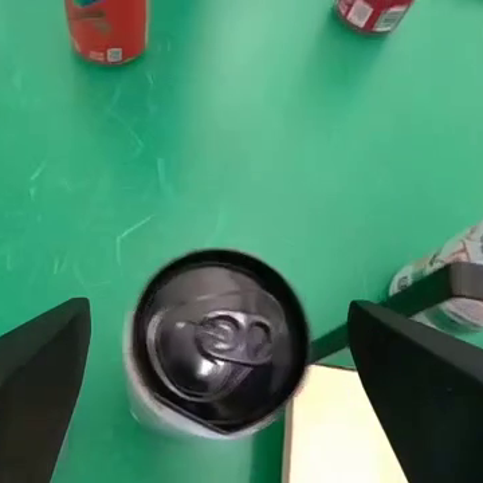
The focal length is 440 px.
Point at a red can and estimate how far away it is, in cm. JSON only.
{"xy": [105, 20], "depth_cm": 32.0}
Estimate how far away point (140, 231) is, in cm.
30.4
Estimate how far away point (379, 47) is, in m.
0.409
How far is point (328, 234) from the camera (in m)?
0.322
